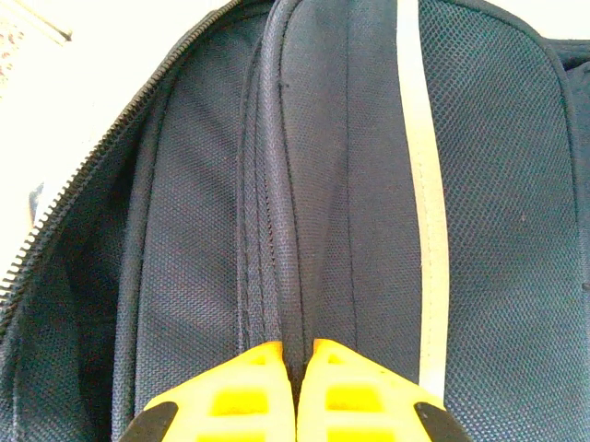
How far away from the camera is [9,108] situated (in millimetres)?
613

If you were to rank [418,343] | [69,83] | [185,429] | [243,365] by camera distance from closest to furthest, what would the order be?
[185,429]
[243,365]
[418,343]
[69,83]

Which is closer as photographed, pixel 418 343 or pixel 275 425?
pixel 275 425

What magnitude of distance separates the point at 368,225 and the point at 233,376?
0.07m

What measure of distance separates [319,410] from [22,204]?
0.66 metres

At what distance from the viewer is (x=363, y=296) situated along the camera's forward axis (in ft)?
0.40

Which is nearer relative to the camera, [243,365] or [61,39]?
[243,365]

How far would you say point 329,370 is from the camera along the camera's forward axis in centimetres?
7.4

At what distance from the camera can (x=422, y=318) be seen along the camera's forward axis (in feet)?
0.41

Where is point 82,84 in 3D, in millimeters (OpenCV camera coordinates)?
(-346, -230, 585)

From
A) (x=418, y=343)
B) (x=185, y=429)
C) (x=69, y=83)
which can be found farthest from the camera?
(x=69, y=83)

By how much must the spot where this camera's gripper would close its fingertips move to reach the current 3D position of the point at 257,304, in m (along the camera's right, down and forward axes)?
(-0.011, -0.014, 0.005)

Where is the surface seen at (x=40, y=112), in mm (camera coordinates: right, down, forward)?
(-439, -193, 617)

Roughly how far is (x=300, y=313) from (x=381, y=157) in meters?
0.07

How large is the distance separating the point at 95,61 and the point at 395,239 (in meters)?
0.64

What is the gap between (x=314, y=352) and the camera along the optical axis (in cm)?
8.4

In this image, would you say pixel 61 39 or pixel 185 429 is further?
pixel 61 39

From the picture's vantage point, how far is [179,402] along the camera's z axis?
0.06 metres

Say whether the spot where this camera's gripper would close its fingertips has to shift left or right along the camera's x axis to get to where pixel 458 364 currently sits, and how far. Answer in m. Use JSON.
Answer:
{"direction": "right", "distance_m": 0.058}

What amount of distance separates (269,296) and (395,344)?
0.179 feet

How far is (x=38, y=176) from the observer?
0.58 m

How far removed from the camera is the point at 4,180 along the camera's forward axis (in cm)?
61.5

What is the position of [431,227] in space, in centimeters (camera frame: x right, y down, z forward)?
(4.9, 0.1, 13.1)

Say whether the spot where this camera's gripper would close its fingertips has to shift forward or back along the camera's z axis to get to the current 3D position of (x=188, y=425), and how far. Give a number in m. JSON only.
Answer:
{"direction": "back", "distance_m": 0.036}

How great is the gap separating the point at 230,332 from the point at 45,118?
0.68 m

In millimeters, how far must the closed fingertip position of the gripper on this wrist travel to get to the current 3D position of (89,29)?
721

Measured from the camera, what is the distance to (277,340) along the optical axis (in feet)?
0.30
